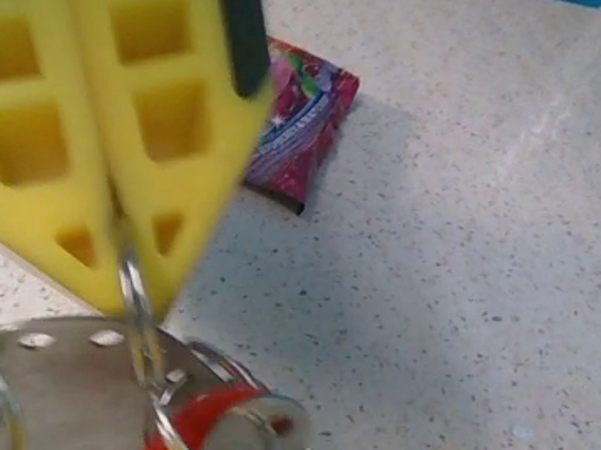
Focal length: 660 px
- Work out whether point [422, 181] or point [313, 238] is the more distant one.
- Point [422, 181].
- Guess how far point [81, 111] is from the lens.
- 8.4 centimeters.
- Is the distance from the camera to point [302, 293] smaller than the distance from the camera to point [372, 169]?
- Yes.
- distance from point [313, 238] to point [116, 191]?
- 26.2 centimeters.
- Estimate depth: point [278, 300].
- 31.2 centimeters.
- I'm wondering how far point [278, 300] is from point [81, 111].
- 23.5 centimeters.
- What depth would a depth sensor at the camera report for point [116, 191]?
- 8.8 centimeters.
